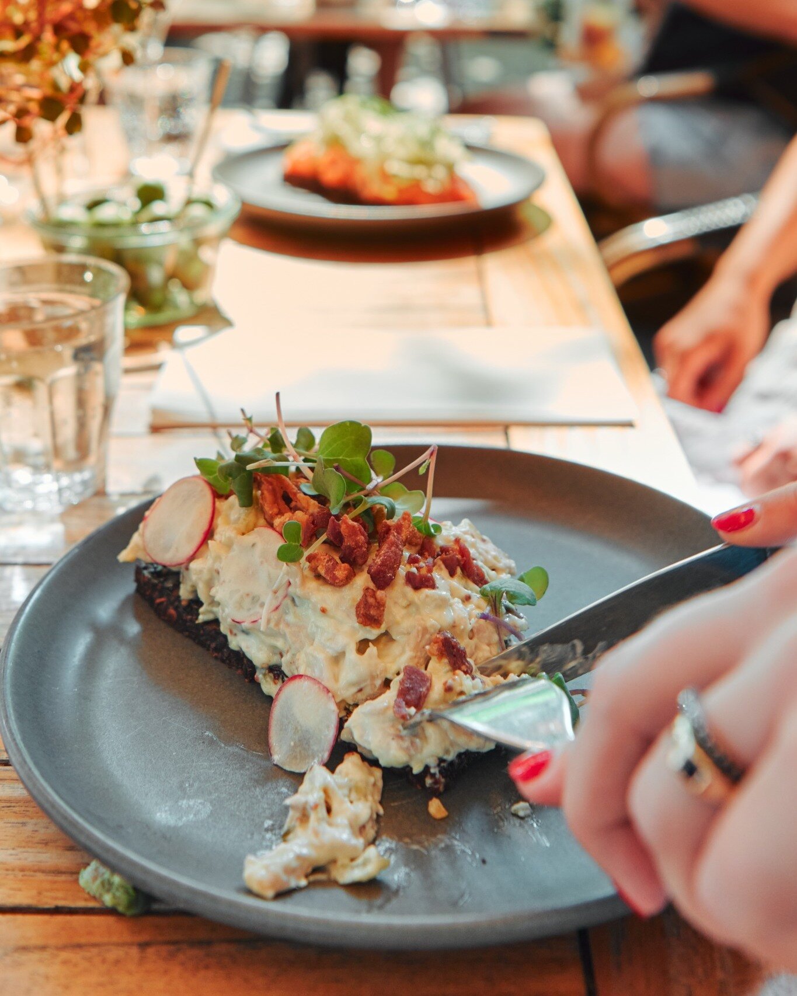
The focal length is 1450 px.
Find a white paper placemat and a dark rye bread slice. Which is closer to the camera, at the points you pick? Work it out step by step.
White paper placemat: pixel (394, 376), depth: about 76.8 cm
Dark rye bread slice: pixel (219, 647), depth: about 54.1 cm
Depths: 54.1 < 76.8
Closer: dark rye bread slice
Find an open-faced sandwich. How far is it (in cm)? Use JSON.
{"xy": [335, 619], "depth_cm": 50.8}
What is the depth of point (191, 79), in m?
1.06
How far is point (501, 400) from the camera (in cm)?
74.8
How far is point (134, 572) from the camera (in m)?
0.58
